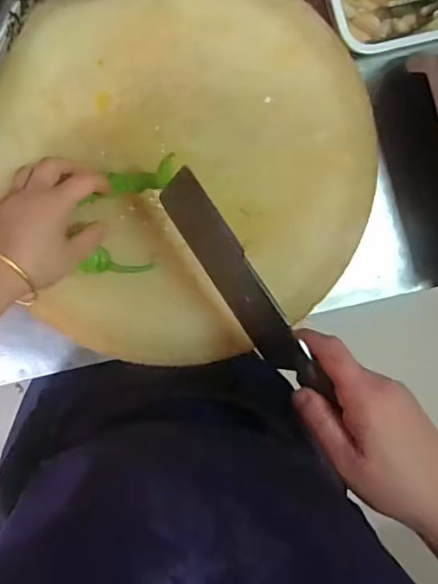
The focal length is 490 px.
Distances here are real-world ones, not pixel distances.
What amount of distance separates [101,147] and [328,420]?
0.317m

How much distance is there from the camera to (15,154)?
0.449 metres

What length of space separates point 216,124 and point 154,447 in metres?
0.319

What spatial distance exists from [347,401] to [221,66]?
340 millimetres

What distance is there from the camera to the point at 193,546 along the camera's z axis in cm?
28.1

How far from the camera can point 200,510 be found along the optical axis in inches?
12.26

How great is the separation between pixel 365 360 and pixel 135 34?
4.722ft

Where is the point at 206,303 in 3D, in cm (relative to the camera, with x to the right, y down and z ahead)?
(-1.7, 0.5, 48.7)

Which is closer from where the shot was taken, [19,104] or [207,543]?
[207,543]

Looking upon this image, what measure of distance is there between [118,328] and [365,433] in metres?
0.241

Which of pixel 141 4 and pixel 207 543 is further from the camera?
pixel 141 4

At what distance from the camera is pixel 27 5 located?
1.297 feet

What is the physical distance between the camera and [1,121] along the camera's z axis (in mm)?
439

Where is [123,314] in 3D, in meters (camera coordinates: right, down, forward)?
(-0.100, 0.016, 0.496)

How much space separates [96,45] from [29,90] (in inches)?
3.23

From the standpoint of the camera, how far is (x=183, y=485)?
0.335 m

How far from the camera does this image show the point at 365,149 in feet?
1.608

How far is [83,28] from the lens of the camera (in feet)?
1.419

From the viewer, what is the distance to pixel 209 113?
1.633 ft

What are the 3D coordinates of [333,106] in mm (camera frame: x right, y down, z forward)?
(116, -195, 486)
